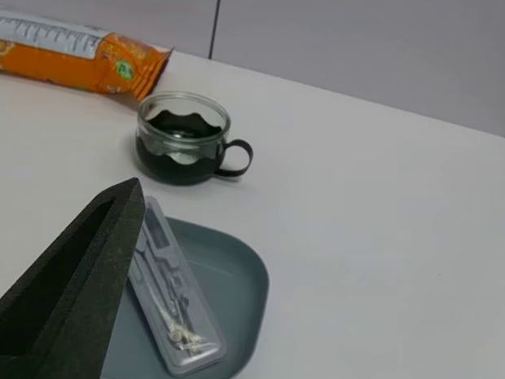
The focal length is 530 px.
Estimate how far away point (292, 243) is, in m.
0.419
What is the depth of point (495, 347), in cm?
38.7
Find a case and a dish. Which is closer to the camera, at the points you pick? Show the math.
Case: at (175, 304), depth ≈ 32.1 cm
Dish: at (240, 288), depth ≈ 36.1 cm
Compare the depths: 32.1 < 36.1
Closer to the camera: case
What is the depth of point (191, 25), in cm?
60.7
